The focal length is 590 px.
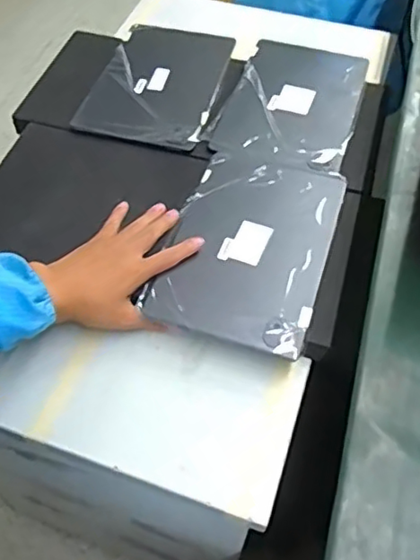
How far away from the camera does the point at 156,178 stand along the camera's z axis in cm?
70.6

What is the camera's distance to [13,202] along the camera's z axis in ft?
2.244

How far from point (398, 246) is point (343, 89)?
333mm

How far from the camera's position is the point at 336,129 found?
29.72 inches

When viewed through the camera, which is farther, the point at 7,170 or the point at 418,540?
the point at 7,170

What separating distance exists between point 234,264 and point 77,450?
0.818 feet

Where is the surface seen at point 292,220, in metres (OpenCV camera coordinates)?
(0.093, -0.068, 0.670)

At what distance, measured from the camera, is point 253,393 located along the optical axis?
59.6cm

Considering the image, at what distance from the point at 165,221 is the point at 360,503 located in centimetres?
37.0

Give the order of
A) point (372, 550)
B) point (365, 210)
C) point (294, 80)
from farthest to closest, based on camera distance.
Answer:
point (294, 80) → point (365, 210) → point (372, 550)

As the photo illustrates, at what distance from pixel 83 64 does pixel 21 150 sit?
17.5 cm

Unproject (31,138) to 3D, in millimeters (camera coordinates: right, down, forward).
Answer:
(-232, -184, 752)

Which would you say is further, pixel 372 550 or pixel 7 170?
pixel 7 170

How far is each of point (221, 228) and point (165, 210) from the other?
0.235 ft

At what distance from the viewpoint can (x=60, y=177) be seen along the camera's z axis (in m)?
0.706

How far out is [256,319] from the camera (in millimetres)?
597

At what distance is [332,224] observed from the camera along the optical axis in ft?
2.199

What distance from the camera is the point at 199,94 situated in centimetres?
78.8

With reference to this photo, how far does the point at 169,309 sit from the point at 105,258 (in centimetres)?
8.6

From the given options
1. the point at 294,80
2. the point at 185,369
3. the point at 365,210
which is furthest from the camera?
the point at 294,80

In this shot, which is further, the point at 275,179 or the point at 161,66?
the point at 161,66

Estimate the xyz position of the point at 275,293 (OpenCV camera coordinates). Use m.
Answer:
(0.068, 0.013, 0.615)

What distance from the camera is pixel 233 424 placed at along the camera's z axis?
22.85 inches
